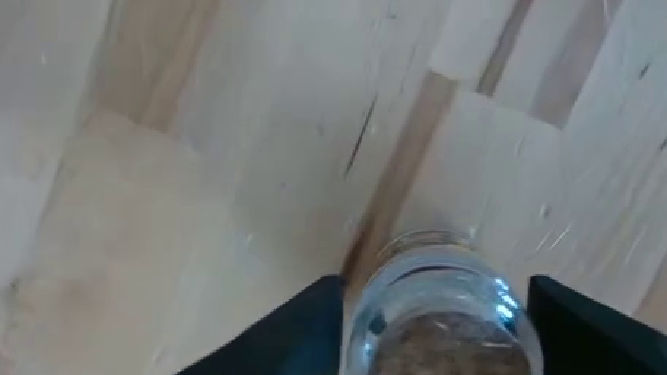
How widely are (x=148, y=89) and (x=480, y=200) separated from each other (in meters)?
0.102

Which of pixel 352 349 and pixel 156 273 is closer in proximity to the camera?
pixel 352 349

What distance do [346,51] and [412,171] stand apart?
0.039 m

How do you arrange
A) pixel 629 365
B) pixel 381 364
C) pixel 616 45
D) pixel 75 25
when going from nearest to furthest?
1. pixel 629 365
2. pixel 381 364
3. pixel 616 45
4. pixel 75 25

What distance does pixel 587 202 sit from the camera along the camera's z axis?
0.131 m

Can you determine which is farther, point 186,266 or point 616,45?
point 186,266

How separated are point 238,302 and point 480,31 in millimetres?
107

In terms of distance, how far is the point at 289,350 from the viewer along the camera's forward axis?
0.070 m

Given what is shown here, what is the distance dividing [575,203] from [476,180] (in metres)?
0.030

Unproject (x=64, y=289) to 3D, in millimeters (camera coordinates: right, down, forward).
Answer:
(-82, 32, 156)

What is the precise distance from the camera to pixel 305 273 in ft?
0.474

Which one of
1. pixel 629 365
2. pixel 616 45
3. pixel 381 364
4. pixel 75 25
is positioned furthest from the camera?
pixel 75 25

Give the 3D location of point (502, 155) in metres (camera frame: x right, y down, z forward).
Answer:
(0.049, -0.009, 0.133)

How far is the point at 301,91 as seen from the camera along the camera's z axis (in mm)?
141

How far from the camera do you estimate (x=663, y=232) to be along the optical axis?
0.128 m

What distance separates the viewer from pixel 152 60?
0.481ft

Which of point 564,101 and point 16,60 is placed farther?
point 16,60

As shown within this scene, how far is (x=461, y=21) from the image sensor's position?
0.133 meters

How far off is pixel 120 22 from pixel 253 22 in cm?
3.9

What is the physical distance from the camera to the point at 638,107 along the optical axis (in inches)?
4.99

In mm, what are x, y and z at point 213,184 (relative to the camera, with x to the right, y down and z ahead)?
(-35, -1, 147)

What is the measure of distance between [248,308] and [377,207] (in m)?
0.050

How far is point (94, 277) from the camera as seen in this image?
15.4 centimetres
